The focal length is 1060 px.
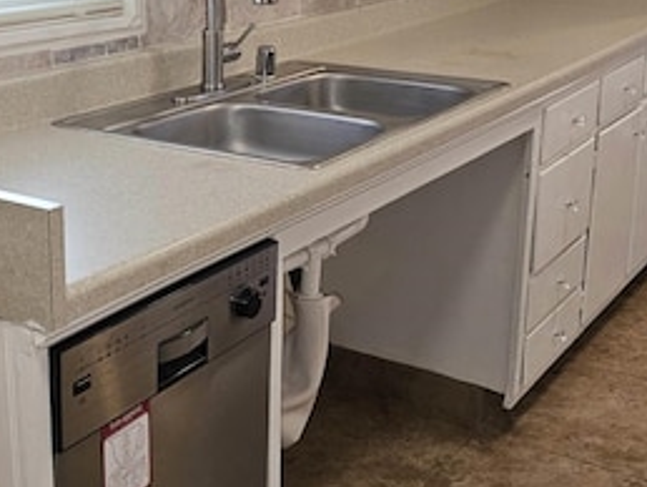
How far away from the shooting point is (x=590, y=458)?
103 inches

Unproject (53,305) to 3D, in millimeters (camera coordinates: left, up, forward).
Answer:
(285, -64, 1108)

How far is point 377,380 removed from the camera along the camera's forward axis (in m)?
2.84

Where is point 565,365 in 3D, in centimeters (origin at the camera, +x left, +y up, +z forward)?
(-68, -33, 308)

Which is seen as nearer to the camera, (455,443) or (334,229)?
(334,229)

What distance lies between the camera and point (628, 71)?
2.97 metres

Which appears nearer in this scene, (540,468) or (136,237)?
(136,237)

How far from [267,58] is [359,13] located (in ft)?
2.12

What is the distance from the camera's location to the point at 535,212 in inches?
97.2

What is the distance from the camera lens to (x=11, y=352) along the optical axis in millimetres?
1168

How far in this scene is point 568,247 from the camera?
2748 millimetres

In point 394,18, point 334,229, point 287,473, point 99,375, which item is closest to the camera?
point 99,375

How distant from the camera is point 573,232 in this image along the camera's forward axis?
2.76 metres

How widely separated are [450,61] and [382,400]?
0.90 meters

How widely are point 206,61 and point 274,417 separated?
0.83m

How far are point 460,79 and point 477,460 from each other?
0.90m

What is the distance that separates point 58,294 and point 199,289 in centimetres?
28

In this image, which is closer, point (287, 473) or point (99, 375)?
point (99, 375)

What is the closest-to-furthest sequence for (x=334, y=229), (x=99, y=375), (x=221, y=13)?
(x=99, y=375), (x=334, y=229), (x=221, y=13)

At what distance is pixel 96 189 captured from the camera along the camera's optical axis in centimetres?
152

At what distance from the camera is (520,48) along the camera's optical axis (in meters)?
2.75

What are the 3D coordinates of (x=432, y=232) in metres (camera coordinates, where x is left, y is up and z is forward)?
(-0.26, 0.03, 2.59)

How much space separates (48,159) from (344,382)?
55.4 inches
